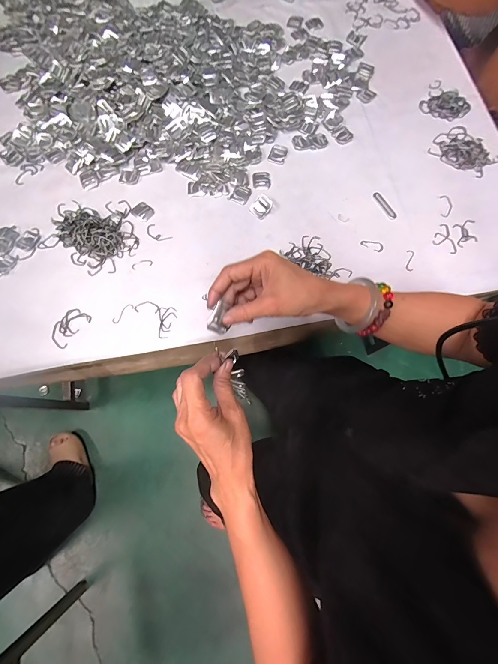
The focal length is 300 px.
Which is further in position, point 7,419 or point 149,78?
point 7,419

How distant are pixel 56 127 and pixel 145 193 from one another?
0.218 m

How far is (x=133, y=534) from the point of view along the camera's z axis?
3.513 ft

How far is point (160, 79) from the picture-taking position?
1.827 ft

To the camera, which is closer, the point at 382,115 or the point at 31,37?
the point at 382,115

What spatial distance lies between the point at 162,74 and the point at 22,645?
1349 millimetres

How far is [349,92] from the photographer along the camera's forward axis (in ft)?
1.907

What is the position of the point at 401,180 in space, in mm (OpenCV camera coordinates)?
(268, -267, 528)

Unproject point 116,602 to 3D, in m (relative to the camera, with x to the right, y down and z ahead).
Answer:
(-0.452, 0.924, 1.025)

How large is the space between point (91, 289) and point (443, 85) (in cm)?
76.4

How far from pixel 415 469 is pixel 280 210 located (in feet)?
1.412

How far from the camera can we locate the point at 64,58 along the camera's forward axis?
1.909 ft

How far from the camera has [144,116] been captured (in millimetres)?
544

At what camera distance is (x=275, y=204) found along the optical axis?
1.704 ft

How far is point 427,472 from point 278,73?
0.724 meters

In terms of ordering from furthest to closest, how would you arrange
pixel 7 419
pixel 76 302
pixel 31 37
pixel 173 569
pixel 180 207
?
pixel 7 419 → pixel 173 569 → pixel 31 37 → pixel 180 207 → pixel 76 302

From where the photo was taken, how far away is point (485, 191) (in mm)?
529

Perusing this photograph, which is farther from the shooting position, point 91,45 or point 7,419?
point 7,419

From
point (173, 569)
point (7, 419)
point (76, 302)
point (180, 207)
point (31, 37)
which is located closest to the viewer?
point (76, 302)

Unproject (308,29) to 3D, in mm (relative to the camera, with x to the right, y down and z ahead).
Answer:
(125, -636, 629)

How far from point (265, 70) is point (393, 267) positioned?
47.1 centimetres

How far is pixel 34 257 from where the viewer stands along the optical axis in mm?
500

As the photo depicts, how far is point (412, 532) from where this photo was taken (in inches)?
8.82
